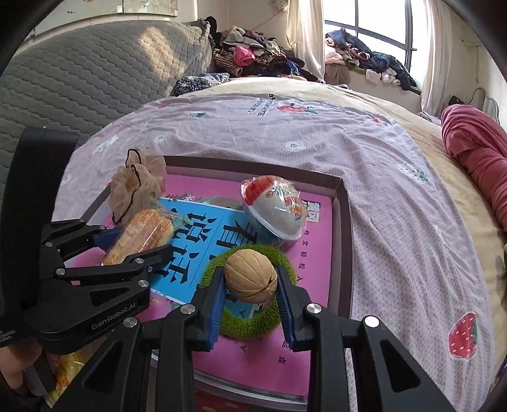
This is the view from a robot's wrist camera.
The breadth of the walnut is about 30 mm.
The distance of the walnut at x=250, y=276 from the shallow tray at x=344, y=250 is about 98 mm.
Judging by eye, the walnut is 105 mm from the camera.
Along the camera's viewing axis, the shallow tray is 157 mm out.
